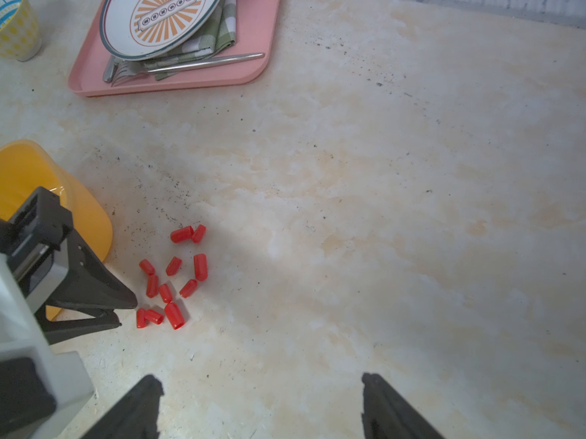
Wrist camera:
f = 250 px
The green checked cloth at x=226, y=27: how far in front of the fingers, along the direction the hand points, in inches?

Something like 13.1 inches.

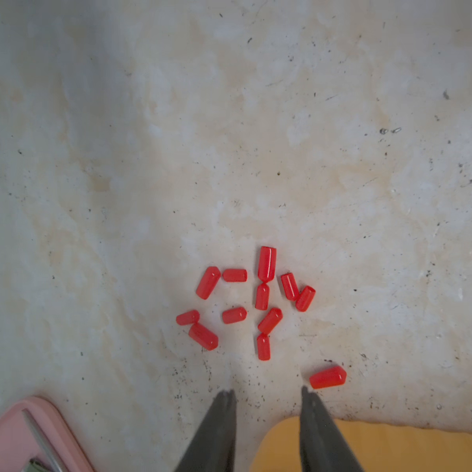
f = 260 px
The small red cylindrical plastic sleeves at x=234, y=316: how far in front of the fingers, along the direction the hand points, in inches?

Something like 3.4 inches.

